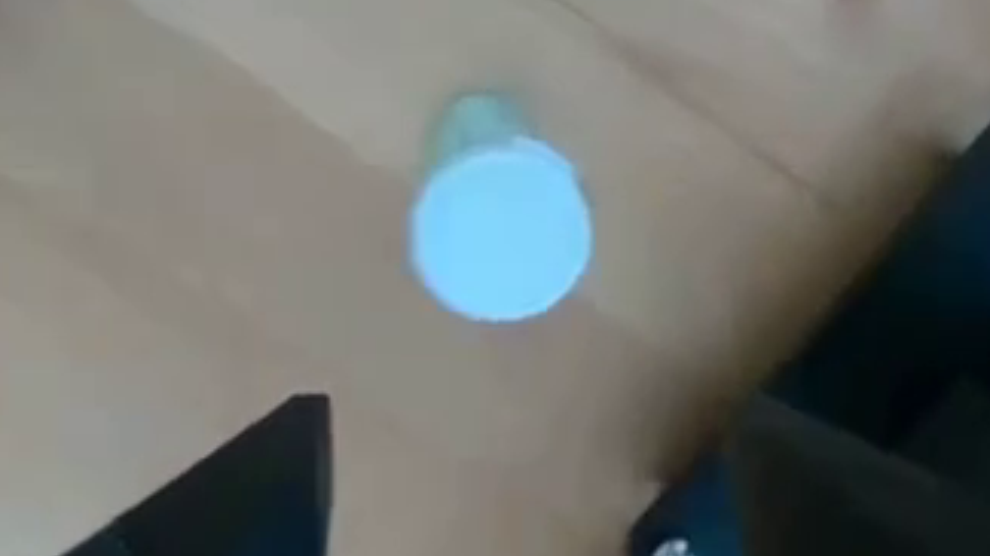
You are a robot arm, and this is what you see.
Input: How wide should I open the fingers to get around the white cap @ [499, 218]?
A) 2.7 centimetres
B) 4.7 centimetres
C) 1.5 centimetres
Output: A
